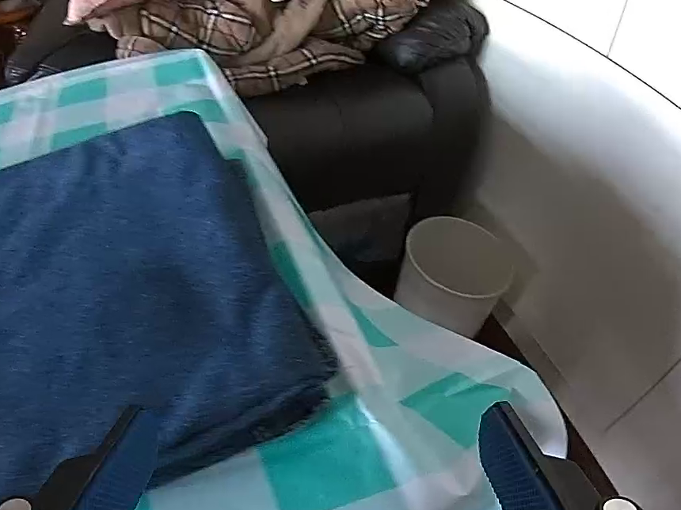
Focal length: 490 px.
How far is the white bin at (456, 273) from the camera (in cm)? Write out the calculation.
Physical size: about 21.3 cm
Edge pixels: (406, 254), (503, 293)
Size in pixels = sqrt((503 - 406)^2 + (293 - 254)^2) = 105 px
Depth = focal length * physical size / size in pixels = 490 * 21.3 / 105 = 99.4 cm
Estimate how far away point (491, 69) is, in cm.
88.5
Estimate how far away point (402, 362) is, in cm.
32.8
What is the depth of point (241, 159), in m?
0.369
